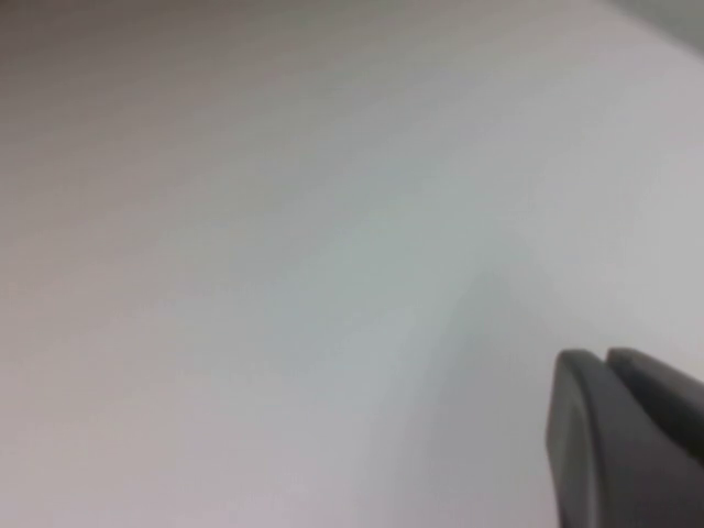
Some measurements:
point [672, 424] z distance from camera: 8.8 centimetres.
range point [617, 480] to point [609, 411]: 2.0 centimetres.
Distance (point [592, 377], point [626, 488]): 3.3 centimetres.
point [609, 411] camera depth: 9.0 centimetres.
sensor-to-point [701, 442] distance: 8.4 centimetres.
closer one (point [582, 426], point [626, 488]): Point [626, 488].
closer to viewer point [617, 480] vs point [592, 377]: Point [617, 480].
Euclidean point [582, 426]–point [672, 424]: 1.1 centimetres.
